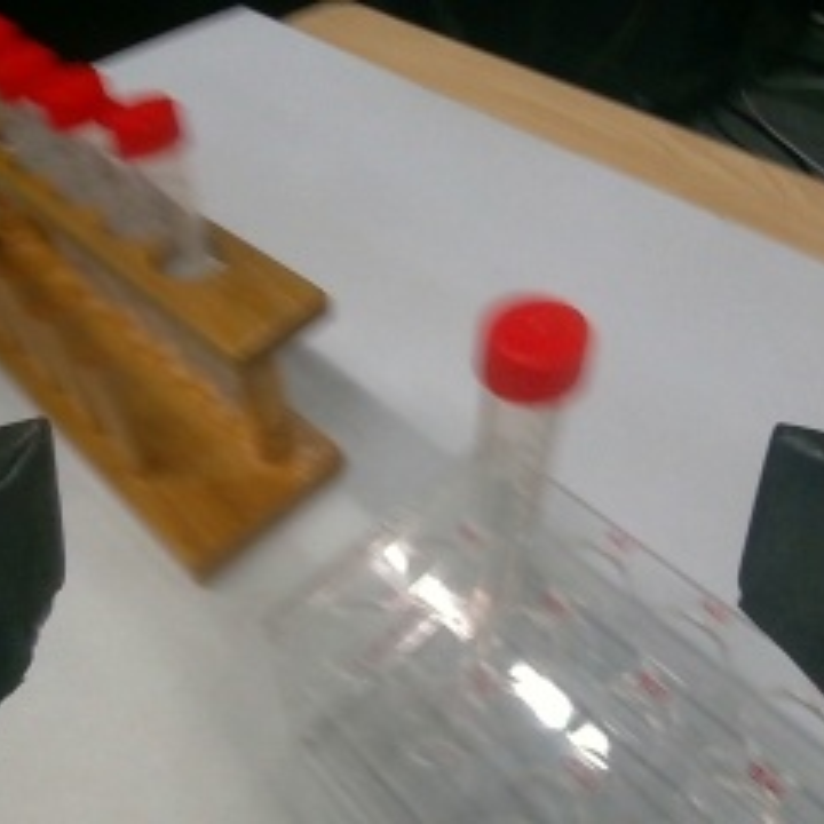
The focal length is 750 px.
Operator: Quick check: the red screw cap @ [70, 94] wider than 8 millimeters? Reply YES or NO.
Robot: YES.
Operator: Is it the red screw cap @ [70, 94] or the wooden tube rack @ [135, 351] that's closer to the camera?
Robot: The red screw cap.
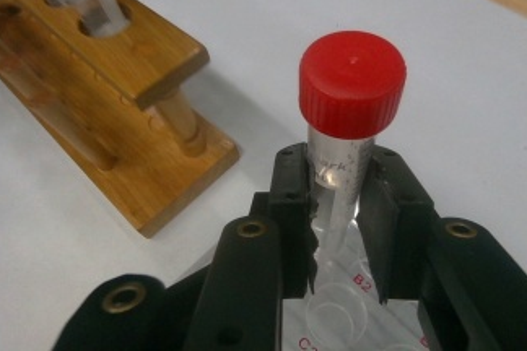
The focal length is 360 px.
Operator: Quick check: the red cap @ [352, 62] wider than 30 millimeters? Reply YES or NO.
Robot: NO.
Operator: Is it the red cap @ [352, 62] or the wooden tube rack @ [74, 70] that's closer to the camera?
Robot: The red cap.
